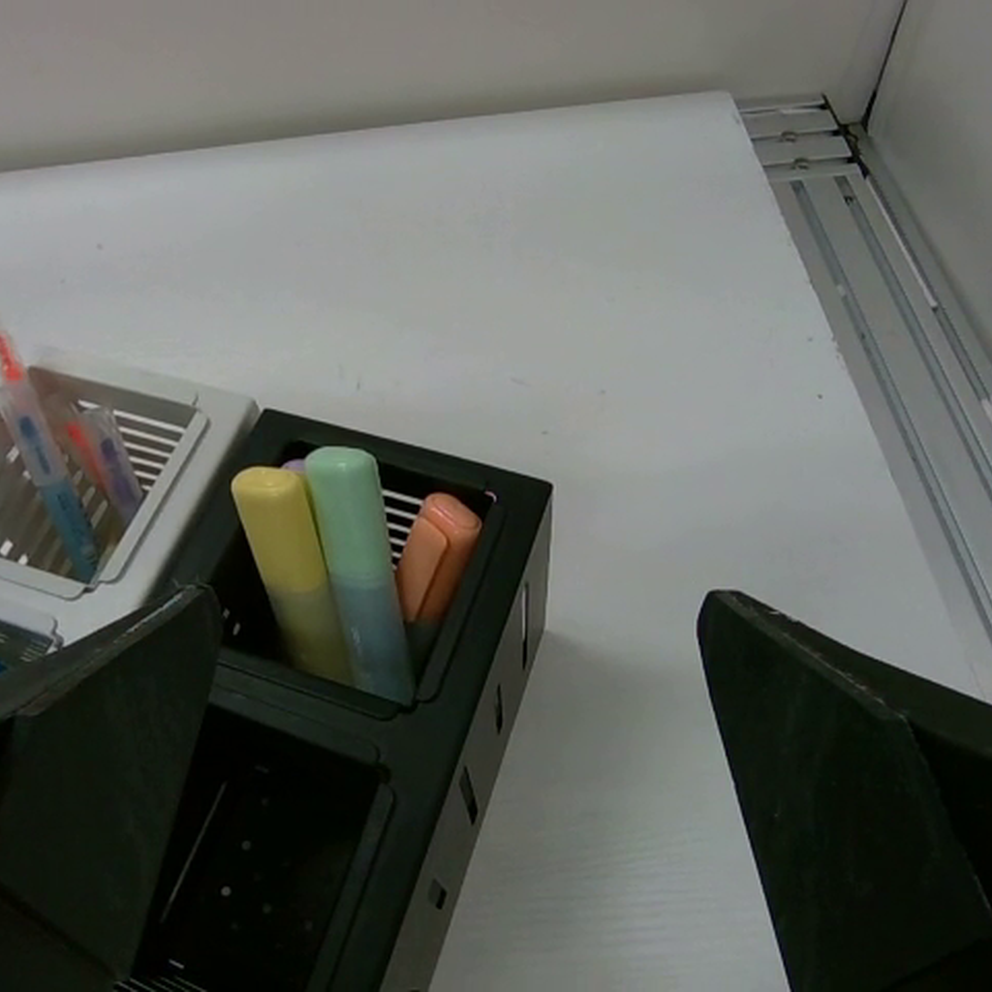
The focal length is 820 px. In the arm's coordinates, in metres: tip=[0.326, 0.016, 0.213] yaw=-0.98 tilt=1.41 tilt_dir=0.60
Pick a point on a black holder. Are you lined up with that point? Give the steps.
Black holder: pixel (275, 897)
Going straight down, the gripper lands at: (484, 755)
Gap right in the image ≈ -0.082 m
Gap up in the image ≈ -0.031 m
Image right, in the arm's axes = (cos(yaw), sin(yaw)) = (cos(-0.98), sin(-0.98)) = (0.557, -0.830)
Image up, in the arm's axes = (-sin(yaw), cos(yaw)) = (0.830, 0.557)
Move = gap right × image right + gap up × image up = -0.082 × (0.557, -0.830) + (-0.031) × (0.830, 0.557) = (-0.071, 0.051) m
Target = tip + move = (0.326, 0.016) + (-0.071, 0.051) = (0.255, 0.067) m
Distance to move = √((-0.071)² + 0.051²) = 0.087 m
Lined up (within 0.02 m)? 0.087 ≥ 0.02, so no
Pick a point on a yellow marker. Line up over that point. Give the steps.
Yellow marker: pixel (269, 497)
Going straight down, the gripper lands at: (484, 755)
Gap right in the image ≈ -0.061 m
Gap up in the image ≈ 0.067 m
Image right, in the arm's axes = (cos(yaw), sin(yaw)) = (cos(-0.98), sin(-0.98)) = (0.557, -0.830)
Image up, in the arm's axes = (-sin(yaw), cos(yaw)) = (0.830, 0.557)
Move = gap right × image right + gap up × image up = -0.061 × (0.557, -0.830) + 0.067 × (0.830, 0.557) = (0.022, 0.088) m
Target = tip + move = (0.326, 0.016) + (0.022, 0.088) = (0.348, 0.104) m
Distance to move = √(0.022² + 0.088²) = 0.091 m
Already lined up (within 0.02 m)? 0.091 ≥ 0.02, so no
